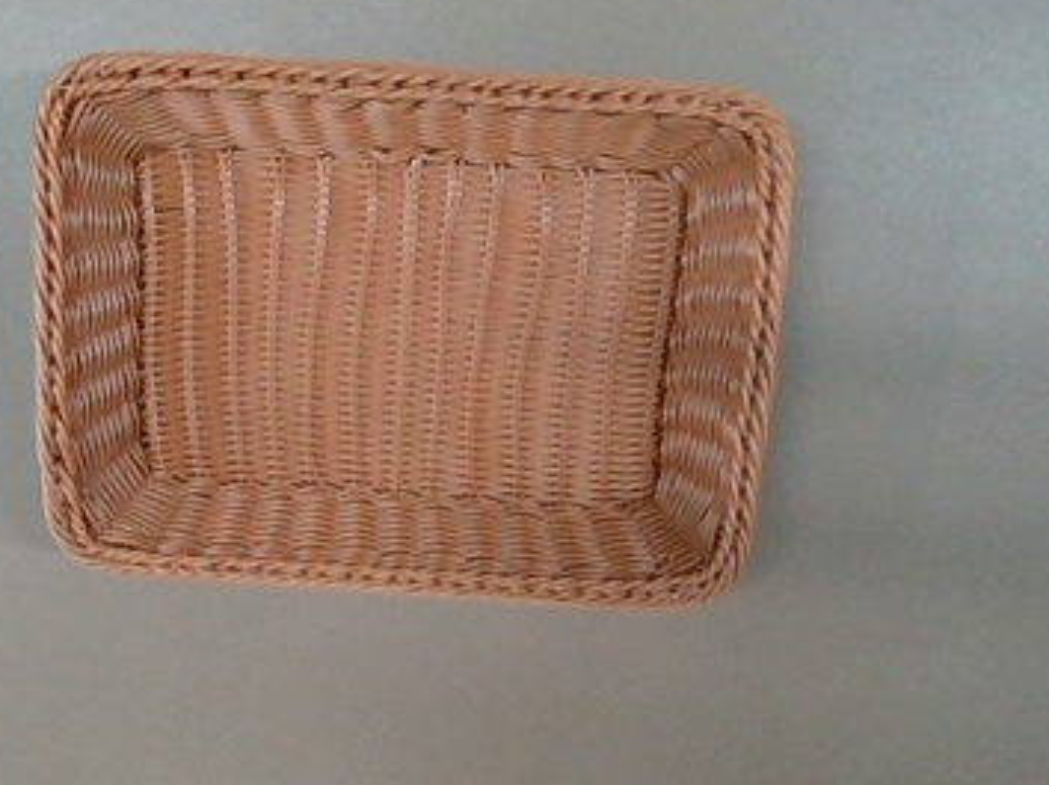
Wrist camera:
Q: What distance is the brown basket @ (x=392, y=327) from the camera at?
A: 59.4 centimetres from the camera.
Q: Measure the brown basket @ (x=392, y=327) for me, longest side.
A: About 34.3 centimetres, I think.
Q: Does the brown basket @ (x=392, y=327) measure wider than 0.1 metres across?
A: Yes.
